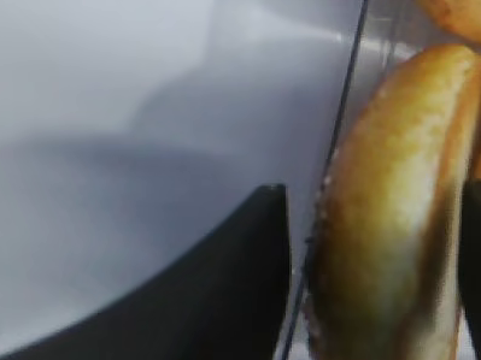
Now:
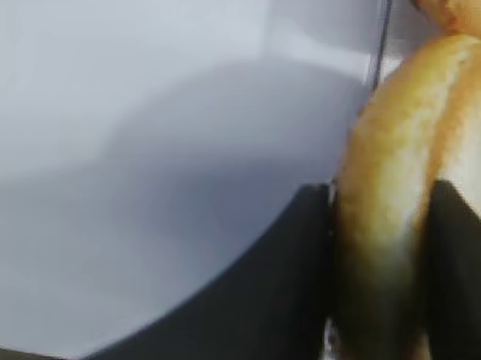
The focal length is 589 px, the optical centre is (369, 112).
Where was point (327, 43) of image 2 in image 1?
[291, 19]
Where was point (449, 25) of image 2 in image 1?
[441, 18]
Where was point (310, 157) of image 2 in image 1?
[269, 150]
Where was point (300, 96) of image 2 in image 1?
[259, 81]
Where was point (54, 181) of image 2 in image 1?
out of view
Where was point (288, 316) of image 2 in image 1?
on the gripper
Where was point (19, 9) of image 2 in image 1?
out of view
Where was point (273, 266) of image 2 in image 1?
on the gripper
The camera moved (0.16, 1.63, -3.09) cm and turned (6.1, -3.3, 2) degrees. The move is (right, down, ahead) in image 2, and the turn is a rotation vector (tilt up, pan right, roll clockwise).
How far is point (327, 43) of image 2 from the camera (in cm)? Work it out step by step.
Match in image 1: (291, 19)
Lens distortion: small
Without the rotation = (291, 19) rotated by (-6.1, 3.3, -2) degrees = (324, 85)
Shift in y = 85 - 43 = 42 px
Pixels from centre = 85 - 112 = -27 px
Depth = (focal length * move down - pixels from centre * move ahead) / shift = (589 * 1.63 - (-27) * (-3.09)) / 42 = (960.07 - 83.43) / 42 = 876.64 / 42 = 20.9 cm
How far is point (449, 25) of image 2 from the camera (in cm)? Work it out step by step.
Match in image 1: (441, 18)
Lens distortion: small
Without the rotation = (441, 18) rotated by (-6.1, 3.3, -2) degrees = (472, 78)
Shift in y = 78 - 25 = 53 px
Pixels from centre = 78 - 112 = -34 px
Depth = (focal length * move down - pixels from centre * move ahead) / shift = (589 * 1.63 - (-34) * (-3.09)) / 53 = (960.07 - 105.06) / 53 = 855.01 / 53 = 16.1 cm
